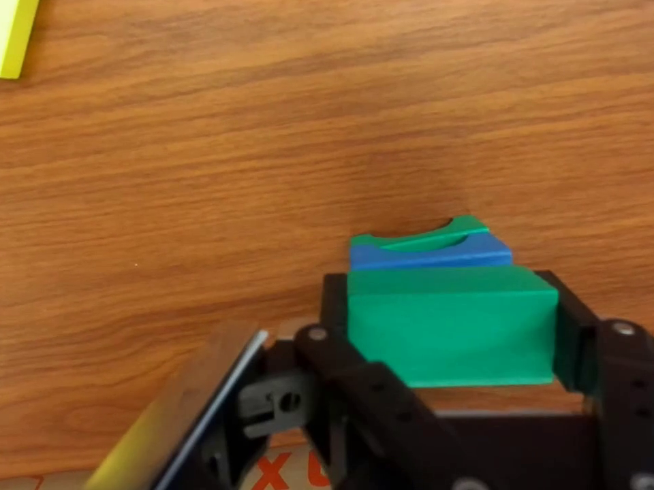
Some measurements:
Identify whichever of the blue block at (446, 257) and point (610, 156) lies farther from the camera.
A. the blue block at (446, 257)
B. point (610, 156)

B. point (610, 156)

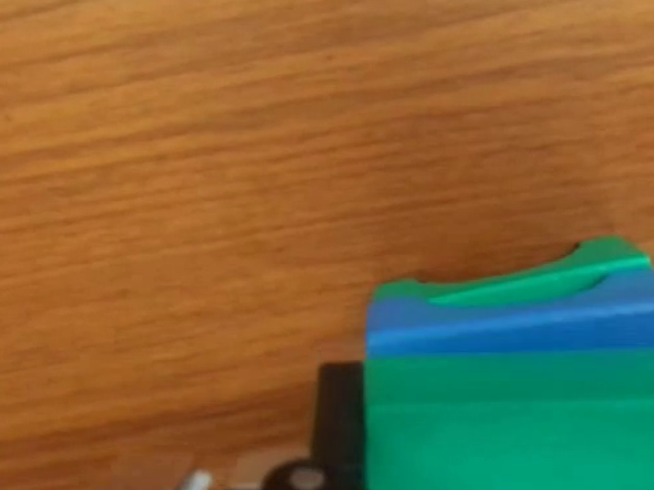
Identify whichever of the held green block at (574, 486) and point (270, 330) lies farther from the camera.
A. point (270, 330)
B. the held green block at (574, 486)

A. point (270, 330)

